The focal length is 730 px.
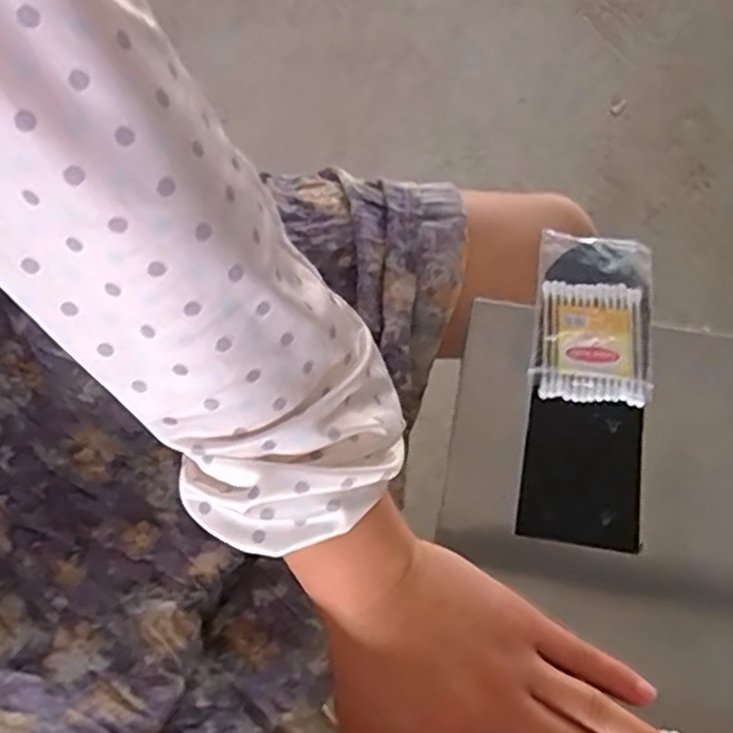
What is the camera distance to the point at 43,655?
369 millimetres

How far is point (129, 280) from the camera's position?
209 millimetres

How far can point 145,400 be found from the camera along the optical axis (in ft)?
0.786

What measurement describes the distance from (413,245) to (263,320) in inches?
8.91

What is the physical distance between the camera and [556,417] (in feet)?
1.278

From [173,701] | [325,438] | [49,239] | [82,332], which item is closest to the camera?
[49,239]

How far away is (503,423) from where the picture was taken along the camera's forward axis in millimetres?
396

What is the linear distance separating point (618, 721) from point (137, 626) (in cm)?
23.0

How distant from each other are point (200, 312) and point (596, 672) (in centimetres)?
23.7

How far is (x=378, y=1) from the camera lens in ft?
4.359

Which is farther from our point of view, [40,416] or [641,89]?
[641,89]

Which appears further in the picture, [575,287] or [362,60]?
[362,60]

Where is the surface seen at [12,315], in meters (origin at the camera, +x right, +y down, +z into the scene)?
(-0.177, -0.025, 0.369)

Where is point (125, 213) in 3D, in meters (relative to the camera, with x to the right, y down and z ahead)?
(-0.064, -0.041, 0.196)

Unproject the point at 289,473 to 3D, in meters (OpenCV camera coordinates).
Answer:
(-0.026, 0.037, 0.250)

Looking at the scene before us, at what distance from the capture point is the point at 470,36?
1233mm

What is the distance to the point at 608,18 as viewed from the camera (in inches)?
48.67

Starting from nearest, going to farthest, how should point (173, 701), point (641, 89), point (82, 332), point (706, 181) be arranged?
point (82, 332), point (173, 701), point (706, 181), point (641, 89)

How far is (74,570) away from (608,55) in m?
1.188

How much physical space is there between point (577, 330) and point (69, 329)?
0.902ft

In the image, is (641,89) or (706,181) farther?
(641,89)

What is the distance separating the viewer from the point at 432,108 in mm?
1182

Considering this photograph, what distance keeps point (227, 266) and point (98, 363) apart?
5.4 cm
